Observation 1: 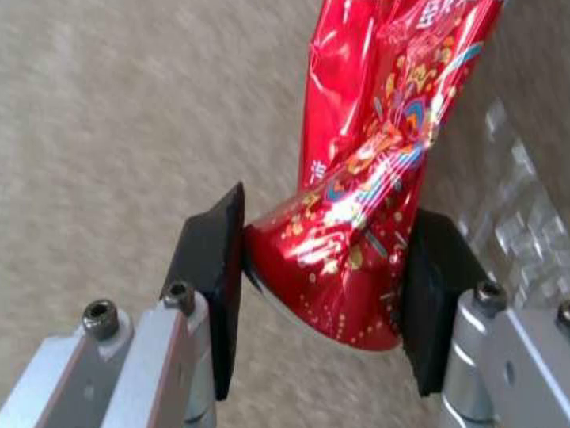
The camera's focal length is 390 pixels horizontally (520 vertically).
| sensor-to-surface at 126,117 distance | 9 inches |
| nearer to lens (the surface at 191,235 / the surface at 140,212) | the surface at 191,235 |
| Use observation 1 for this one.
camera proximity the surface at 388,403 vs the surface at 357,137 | the surface at 357,137 |
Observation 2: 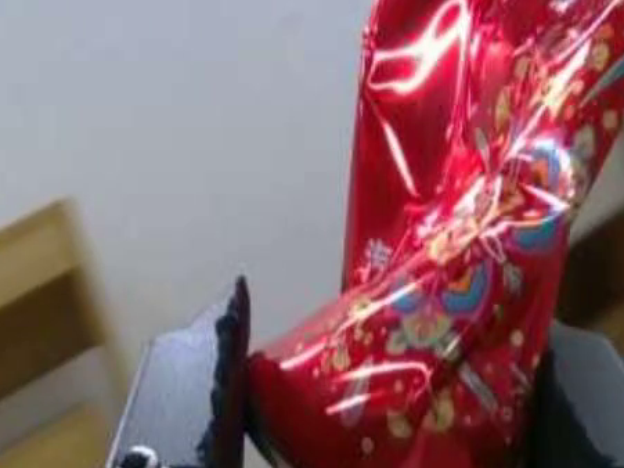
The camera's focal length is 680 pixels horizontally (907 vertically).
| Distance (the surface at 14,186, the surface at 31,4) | 14 inches |
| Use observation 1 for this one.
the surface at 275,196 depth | 7 inches |
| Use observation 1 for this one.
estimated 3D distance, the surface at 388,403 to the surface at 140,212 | 6 inches |
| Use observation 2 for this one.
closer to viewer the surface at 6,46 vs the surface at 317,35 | the surface at 6,46 |
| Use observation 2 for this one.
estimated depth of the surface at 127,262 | 71 inches |
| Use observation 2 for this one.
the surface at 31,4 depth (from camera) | 70 inches |
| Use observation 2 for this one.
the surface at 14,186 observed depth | 67 inches |
